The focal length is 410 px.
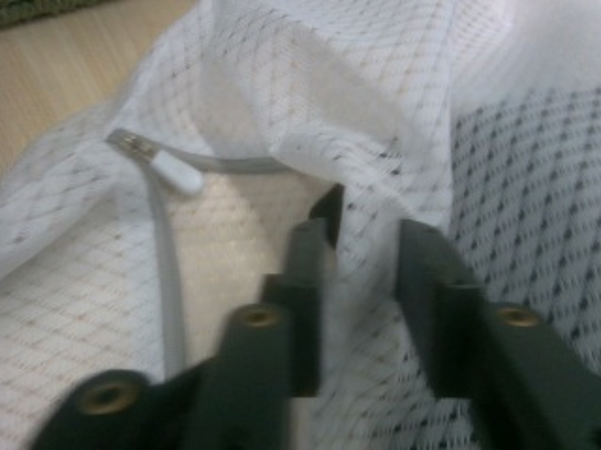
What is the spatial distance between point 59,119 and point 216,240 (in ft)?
0.262

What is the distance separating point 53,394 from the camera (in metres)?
0.099

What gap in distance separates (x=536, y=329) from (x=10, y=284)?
125mm

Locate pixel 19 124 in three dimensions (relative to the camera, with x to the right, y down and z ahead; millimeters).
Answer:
(-103, -37, 156)

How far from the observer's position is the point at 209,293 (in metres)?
0.129

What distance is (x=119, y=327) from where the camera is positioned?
11.2 cm

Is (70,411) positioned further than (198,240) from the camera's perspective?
No

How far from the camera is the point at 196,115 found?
0.157m

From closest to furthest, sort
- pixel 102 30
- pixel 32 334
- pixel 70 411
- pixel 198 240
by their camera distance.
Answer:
pixel 70 411 < pixel 32 334 < pixel 198 240 < pixel 102 30

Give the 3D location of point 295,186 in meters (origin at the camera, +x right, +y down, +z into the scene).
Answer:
(-0.001, -0.015, 0.155)

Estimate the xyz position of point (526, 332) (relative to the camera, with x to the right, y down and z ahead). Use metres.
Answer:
(0.036, 0.017, 0.063)

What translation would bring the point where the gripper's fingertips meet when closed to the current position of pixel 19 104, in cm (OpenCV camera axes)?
(-12.1, -5.2, 4.8)

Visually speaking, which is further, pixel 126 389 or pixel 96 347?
pixel 96 347

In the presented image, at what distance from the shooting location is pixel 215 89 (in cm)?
15.5

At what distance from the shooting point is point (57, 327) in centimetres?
10.9

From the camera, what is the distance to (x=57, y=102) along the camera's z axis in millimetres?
163

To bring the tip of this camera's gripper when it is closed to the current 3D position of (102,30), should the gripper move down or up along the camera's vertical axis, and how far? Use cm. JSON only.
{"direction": "up", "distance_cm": 9.1}

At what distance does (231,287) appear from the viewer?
0.132 m

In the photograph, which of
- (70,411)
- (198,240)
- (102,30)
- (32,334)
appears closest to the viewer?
(70,411)

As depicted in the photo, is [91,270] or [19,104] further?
[19,104]

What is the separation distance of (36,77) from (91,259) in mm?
91

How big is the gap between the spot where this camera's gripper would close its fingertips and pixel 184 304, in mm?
54

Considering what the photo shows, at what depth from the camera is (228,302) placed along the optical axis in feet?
0.422

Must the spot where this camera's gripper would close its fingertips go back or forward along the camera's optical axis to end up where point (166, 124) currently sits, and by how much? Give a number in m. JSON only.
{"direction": "forward", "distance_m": 0.041}

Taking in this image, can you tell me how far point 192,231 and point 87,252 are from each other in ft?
0.105

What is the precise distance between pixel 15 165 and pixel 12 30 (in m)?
0.071

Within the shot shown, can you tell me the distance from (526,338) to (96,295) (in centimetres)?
10.8
